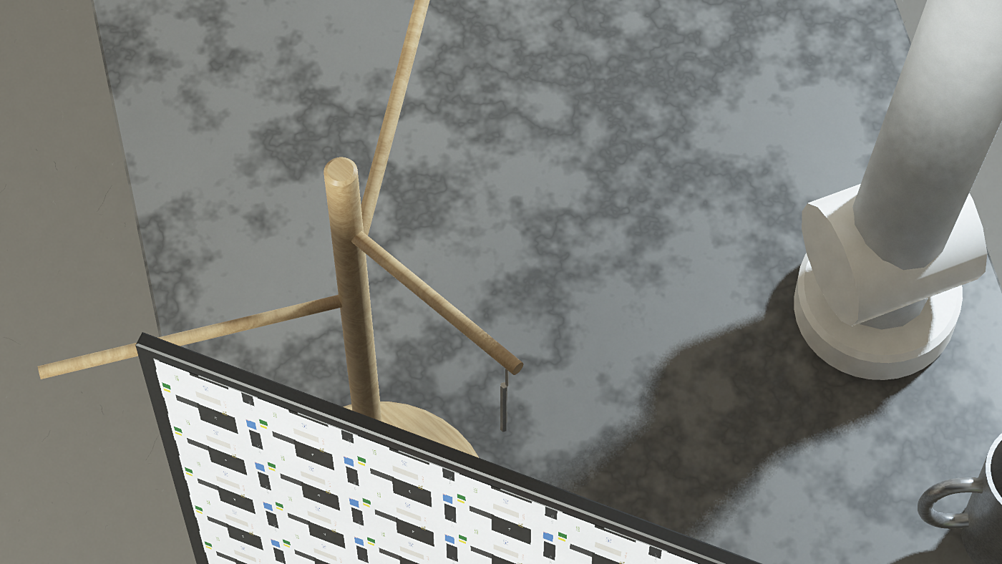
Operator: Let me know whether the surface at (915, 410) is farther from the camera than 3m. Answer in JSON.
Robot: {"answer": false}
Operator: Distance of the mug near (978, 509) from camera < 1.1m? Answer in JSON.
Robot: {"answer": false}
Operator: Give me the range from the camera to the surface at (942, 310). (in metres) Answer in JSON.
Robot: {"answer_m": 1.81}
